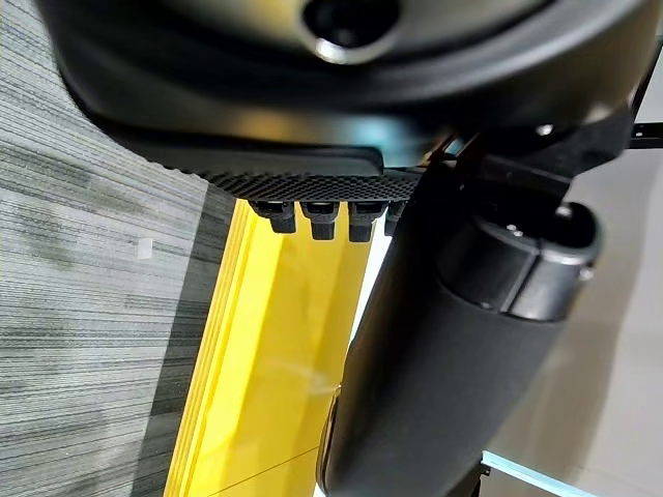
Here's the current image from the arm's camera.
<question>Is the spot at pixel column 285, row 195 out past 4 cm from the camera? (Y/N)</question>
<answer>Y.</answer>
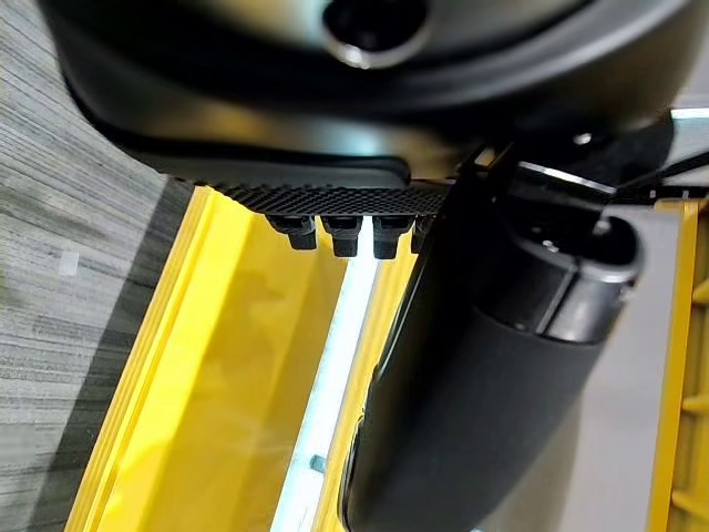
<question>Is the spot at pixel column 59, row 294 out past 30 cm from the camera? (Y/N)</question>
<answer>Y.</answer>
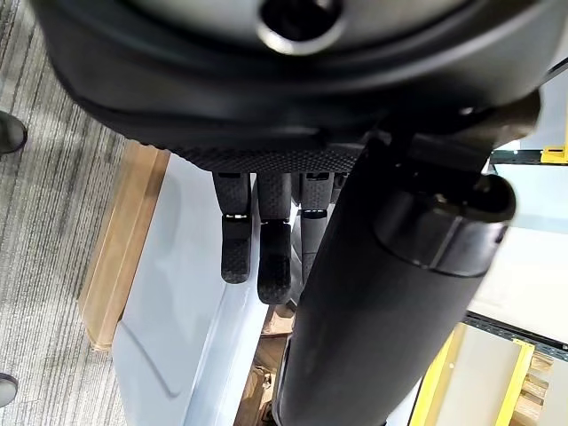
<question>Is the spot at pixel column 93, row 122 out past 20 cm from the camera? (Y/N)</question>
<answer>Y.</answer>
